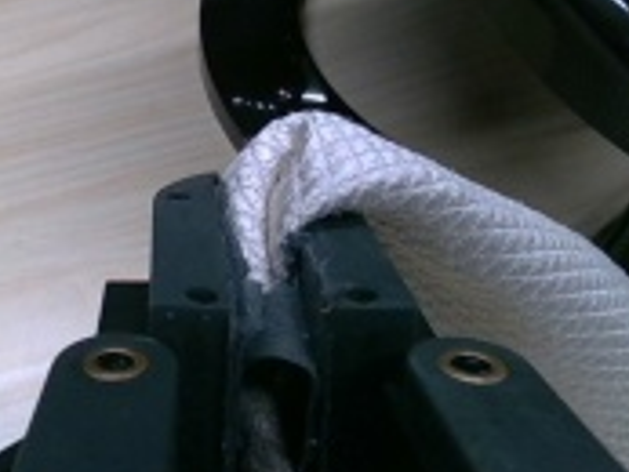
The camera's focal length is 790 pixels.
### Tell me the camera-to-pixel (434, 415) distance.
7.0 cm

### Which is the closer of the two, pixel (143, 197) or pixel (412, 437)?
pixel (412, 437)

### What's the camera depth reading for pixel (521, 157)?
28.7 cm

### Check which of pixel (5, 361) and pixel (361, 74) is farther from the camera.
pixel (361, 74)

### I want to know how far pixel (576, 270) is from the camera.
11.5 cm

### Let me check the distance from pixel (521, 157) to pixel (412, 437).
22.6 cm

